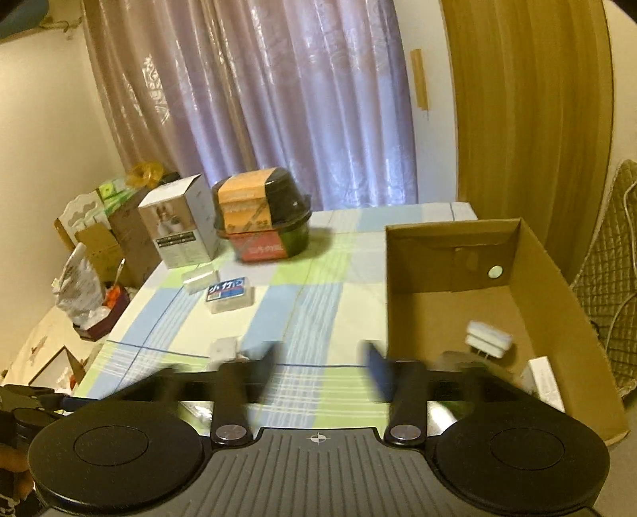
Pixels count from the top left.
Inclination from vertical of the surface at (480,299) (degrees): 88 deg
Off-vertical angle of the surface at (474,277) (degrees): 1 deg
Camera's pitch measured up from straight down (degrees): 55 deg
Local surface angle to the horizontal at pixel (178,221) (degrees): 90 deg
